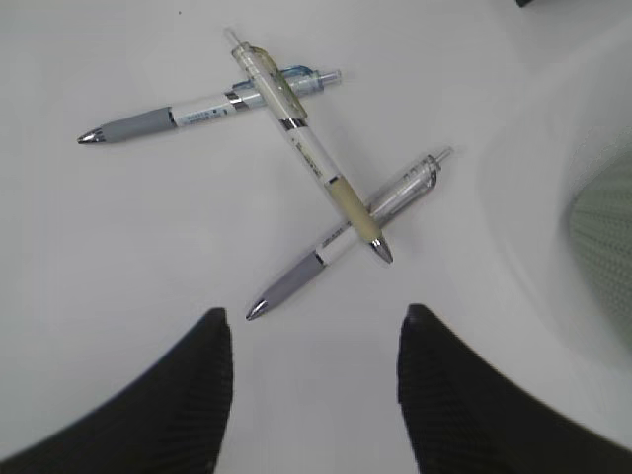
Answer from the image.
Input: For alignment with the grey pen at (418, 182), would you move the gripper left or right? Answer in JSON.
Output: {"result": "right"}
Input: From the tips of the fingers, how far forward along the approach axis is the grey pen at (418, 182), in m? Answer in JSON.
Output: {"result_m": 0.153}
